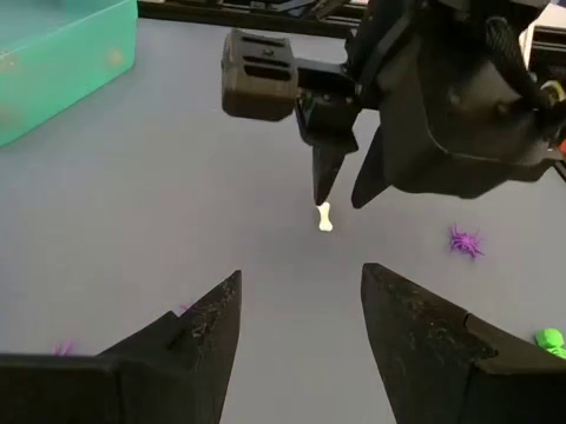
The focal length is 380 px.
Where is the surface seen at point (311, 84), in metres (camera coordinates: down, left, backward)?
(-0.064, -0.014, -0.193)

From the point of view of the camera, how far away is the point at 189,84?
0.359 meters

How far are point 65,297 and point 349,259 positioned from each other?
180 mm

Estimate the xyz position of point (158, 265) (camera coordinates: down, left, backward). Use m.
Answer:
(0.034, 0.078, -0.234)

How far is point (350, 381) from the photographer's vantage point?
21.3 cm

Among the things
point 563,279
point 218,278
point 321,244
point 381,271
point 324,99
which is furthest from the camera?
point 563,279

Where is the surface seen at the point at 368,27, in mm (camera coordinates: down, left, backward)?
(-85, -39, -179)

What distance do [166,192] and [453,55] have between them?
0.198 m

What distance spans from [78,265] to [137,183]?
75mm

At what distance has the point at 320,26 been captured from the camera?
17.98 inches

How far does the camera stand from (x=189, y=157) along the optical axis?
0.980 feet

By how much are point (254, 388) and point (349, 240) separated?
0.122 m

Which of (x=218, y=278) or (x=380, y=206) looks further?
(x=380, y=206)

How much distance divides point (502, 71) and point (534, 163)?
0.036 metres

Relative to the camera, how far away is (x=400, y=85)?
0.153 m

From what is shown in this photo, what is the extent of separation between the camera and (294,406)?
7.79 inches

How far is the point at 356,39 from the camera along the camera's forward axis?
0.619ft

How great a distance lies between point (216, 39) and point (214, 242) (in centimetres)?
27.2

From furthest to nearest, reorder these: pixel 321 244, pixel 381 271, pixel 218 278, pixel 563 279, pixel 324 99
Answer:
pixel 563 279 → pixel 321 244 → pixel 218 278 → pixel 324 99 → pixel 381 271

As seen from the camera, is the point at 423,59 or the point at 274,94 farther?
the point at 274,94

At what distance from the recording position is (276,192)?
0.957 ft

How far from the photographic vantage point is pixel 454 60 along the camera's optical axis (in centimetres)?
15.0

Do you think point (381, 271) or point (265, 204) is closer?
point (381, 271)
